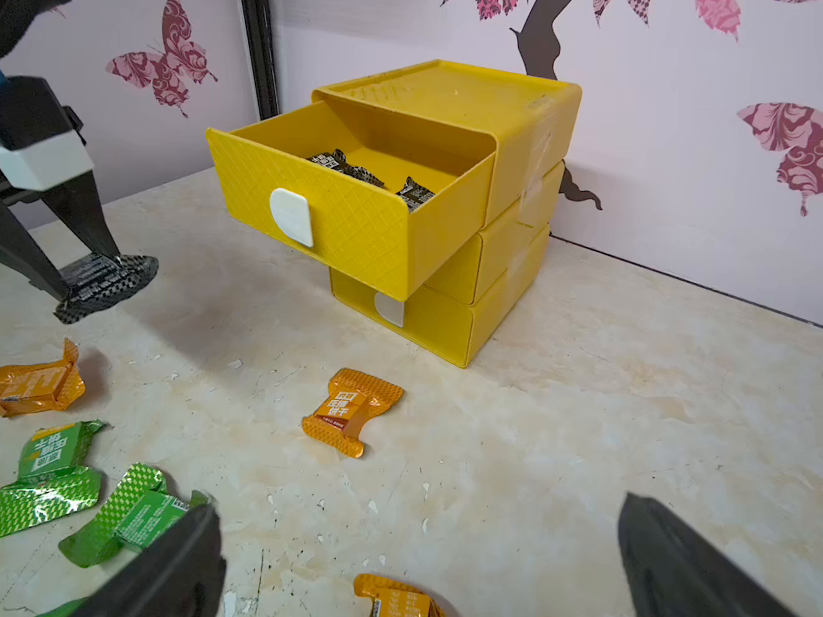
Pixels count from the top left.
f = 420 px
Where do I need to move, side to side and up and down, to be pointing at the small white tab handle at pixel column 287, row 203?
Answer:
Left 9.2 cm, up 1.1 cm.
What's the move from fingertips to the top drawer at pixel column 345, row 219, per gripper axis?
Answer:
Left 5.1 cm, up 0.6 cm, forward 18.9 cm.
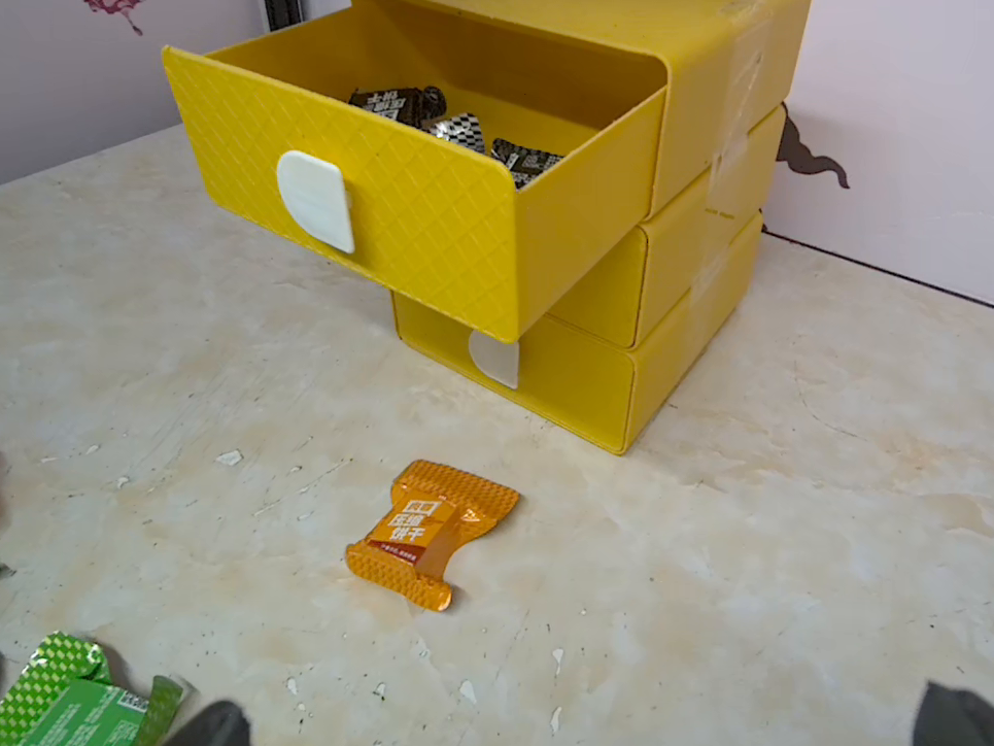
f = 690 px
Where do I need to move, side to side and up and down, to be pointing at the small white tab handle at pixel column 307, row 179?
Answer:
Left 10.9 cm, up 2.1 cm.
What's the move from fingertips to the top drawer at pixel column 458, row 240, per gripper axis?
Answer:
Left 4.8 cm, up 0.7 cm, forward 17.3 cm.
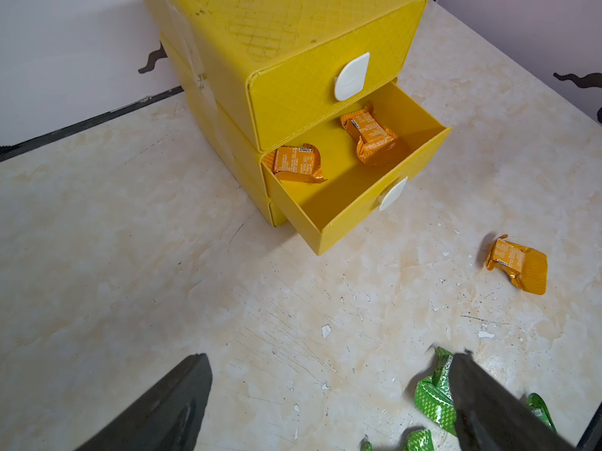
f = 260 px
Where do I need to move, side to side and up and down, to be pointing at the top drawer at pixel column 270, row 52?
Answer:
Left 3.6 cm, up 10.5 cm.
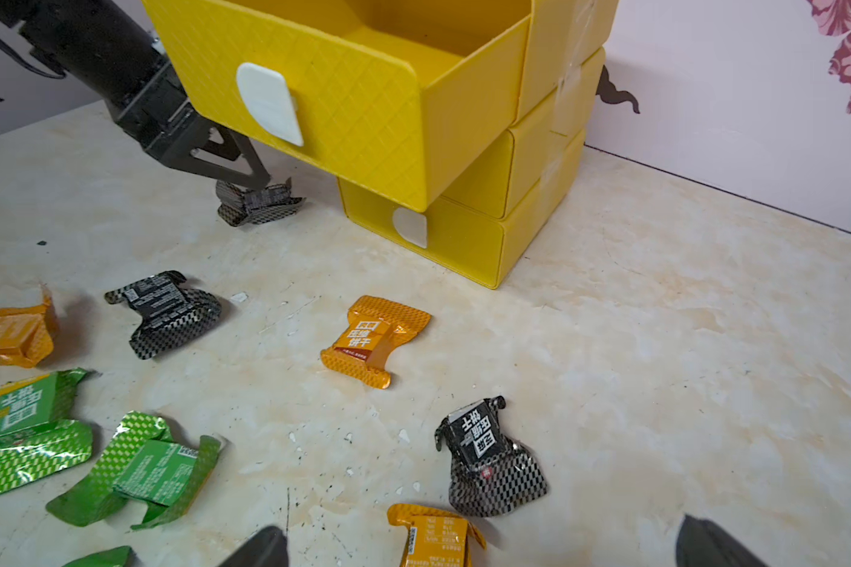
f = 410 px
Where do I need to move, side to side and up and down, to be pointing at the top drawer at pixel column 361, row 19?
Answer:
Left 10.9 cm, up 14.2 cm.
